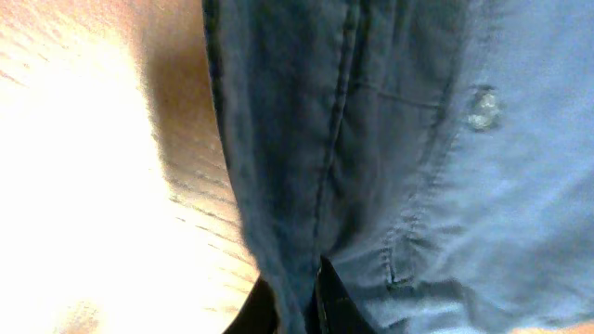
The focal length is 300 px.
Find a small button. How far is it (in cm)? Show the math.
Location: (484, 116)
Edge pixels: (478, 130), (492, 92)
Apparent size = √((492 - 478)² + (130 - 92)²) = 40 px
Physical size ≈ 2.0 cm
Depth = focal length · physical size / apparent size = 300 · 2.0 / 40 = 15.0 cm
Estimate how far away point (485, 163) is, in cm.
16.5
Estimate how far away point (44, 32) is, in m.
0.088
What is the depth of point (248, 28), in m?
0.107
